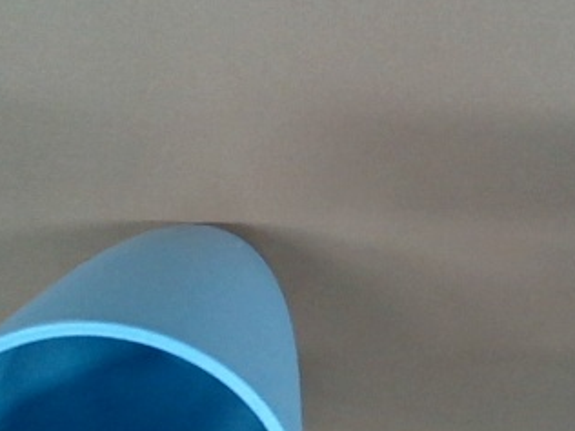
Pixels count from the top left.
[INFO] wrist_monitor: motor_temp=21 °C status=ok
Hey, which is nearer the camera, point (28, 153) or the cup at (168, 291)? The cup at (168, 291)
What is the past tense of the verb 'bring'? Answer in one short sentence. The past tense of 'bring' is 'brought'.
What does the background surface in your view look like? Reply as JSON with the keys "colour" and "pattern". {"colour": "greyish brown", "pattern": "plain"}
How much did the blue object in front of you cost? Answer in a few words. Can't tell from the photo.
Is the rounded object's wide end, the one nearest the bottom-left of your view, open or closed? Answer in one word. Open
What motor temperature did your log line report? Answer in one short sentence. The log line reported a motor temperature of 21 °C.
